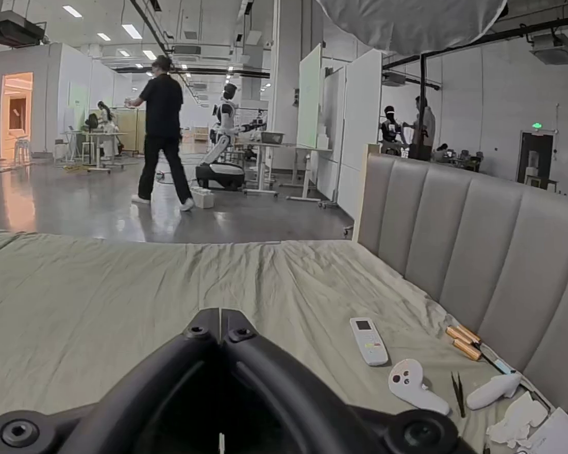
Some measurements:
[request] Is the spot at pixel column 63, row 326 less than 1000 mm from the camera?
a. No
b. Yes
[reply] b
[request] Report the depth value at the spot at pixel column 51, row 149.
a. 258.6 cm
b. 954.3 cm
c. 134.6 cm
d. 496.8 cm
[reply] d
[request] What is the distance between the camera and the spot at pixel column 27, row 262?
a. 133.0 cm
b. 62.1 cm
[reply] b
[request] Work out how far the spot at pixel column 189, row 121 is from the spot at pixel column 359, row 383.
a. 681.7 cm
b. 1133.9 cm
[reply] a
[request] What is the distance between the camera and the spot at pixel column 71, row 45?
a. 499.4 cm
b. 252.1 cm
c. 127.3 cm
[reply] a
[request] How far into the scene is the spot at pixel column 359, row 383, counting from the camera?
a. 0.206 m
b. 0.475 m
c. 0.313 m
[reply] b
